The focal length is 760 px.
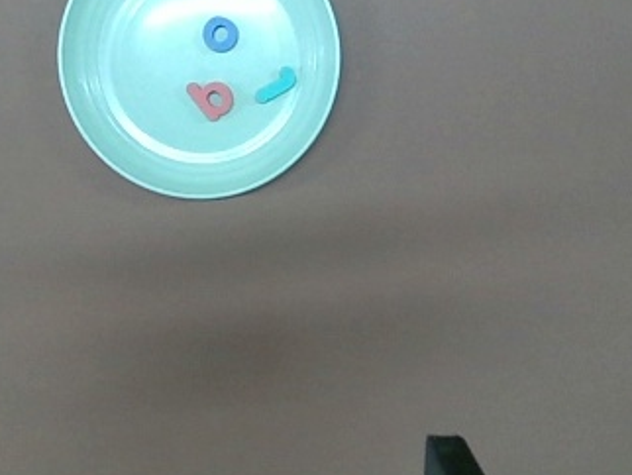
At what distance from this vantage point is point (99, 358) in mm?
582

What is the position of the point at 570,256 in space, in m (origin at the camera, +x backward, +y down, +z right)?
(-0.588, 0.013, 0.188)

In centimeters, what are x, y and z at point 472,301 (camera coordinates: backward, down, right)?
(-59.1, 4.7, 11.6)

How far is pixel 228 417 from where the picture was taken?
598 mm

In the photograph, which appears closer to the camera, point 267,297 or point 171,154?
point 171,154

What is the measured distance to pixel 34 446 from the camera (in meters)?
0.594

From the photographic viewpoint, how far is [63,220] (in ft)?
1.829

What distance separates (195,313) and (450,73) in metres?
0.259

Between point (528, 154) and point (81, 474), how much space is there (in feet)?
1.383

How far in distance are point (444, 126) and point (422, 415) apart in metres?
0.222

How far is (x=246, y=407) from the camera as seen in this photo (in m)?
0.597

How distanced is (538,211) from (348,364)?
18.3 cm

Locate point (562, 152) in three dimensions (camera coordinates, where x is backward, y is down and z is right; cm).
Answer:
(-57.1, -6.4, 18.0)

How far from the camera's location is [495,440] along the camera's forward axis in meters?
0.615

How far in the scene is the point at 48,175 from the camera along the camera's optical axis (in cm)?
54.9

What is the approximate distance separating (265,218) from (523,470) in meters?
0.281

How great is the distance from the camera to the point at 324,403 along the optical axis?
0.600 metres

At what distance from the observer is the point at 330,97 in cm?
52.8

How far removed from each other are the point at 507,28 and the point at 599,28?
0.066m

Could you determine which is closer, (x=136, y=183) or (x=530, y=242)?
(x=136, y=183)
